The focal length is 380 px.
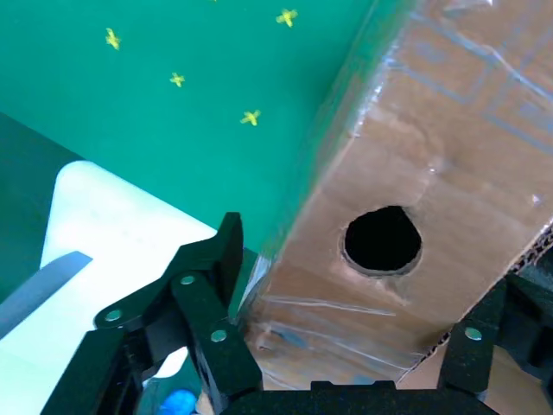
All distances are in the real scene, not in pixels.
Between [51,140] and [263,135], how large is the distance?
0.227 metres

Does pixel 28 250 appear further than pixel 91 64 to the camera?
Yes

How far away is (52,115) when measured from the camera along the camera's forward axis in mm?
389

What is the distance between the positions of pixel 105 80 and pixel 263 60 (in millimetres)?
150

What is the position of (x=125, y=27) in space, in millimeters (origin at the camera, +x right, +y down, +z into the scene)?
(-125, -151, 327)

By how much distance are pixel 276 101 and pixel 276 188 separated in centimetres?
8.5

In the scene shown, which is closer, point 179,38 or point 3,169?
point 179,38

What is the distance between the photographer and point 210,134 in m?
0.358

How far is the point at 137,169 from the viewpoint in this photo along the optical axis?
39.9 cm

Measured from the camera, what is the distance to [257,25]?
0.987ft

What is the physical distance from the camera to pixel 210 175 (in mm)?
382

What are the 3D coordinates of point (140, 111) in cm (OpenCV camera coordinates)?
(-12.6, -8.9, 36.4)

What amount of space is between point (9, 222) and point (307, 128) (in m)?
0.395

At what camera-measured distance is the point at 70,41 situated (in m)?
0.346

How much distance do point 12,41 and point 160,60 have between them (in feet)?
0.464

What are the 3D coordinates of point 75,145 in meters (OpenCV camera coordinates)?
(-0.204, -0.063, 0.402)

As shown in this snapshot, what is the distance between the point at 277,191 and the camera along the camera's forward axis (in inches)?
14.62

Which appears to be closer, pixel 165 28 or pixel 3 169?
pixel 165 28

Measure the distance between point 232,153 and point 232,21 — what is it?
11.4cm

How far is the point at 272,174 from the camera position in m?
0.364

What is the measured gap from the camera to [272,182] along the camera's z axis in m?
0.369
